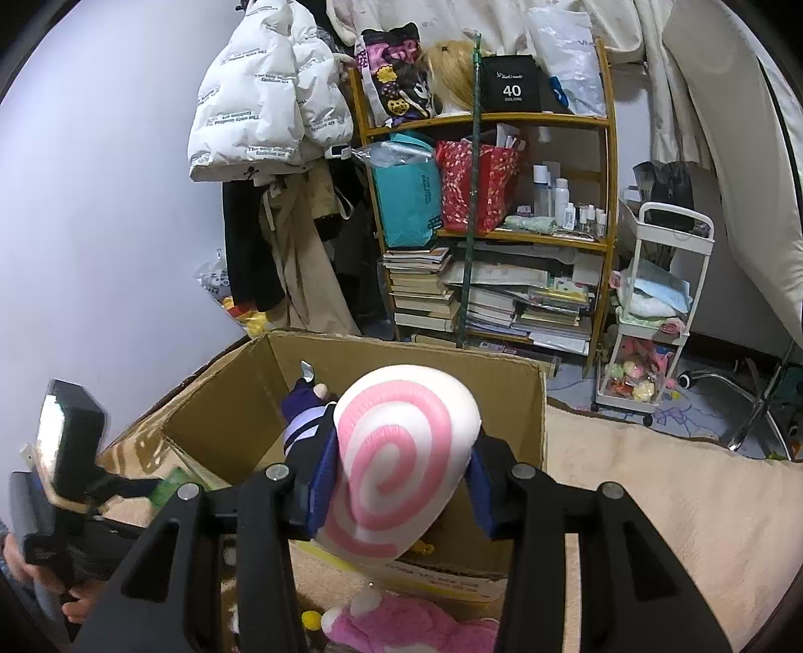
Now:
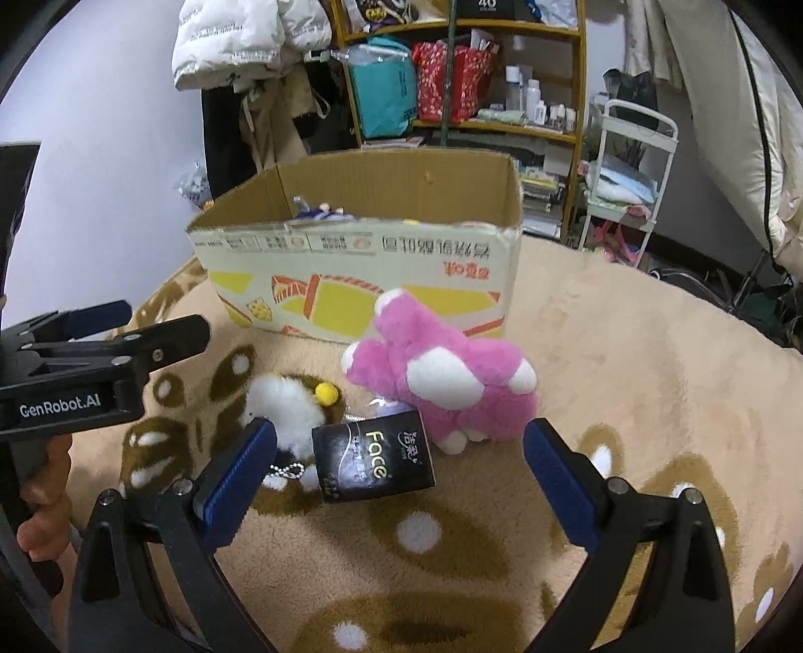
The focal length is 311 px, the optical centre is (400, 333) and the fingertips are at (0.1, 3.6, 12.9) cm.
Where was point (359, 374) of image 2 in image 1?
[342, 638]
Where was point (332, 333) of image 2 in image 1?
[321, 559]
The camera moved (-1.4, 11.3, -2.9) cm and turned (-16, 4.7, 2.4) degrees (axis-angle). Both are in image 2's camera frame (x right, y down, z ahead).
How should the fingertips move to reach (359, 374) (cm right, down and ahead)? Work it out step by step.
Same point in image 1: (342, 638)
Lens distortion: too large to triangulate
Depth ≈ 17.6 cm
Right of the camera = (x - centre x) * depth / focal length = (359 - 400) * 17.6 / 311 = -2.3 cm
Down from the camera = (y - centre y) * depth / focal length = (374 - 333) * 17.6 / 311 = 2.3 cm
From the fingertips = (right, down, depth) - fingertips = (-2.3, 2.3, 17.6) - (0.1, 3.6, 12.9) = (-2.4, -1.3, 4.7) cm
Would the fingertips close on that exact spot? no
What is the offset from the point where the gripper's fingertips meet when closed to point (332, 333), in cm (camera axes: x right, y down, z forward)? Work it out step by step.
Same point in image 1: (321, 559)
Lens distortion: too large to triangulate
Depth ≈ 24.0 cm
Right of the camera = (x - centre x) * depth / focal length = (332 - 400) * 24.0 / 311 = -5.2 cm
Down from the camera = (y - centre y) * depth / focal length = (333 - 333) * 24.0 / 311 = 0.0 cm
From the fingertips = (right, down, depth) - fingertips = (-5.2, 0.0, 24.0) - (0.1, 3.6, 12.9) = (-5.3, -3.6, 11.1) cm
Would the fingertips close on that exact spot? no
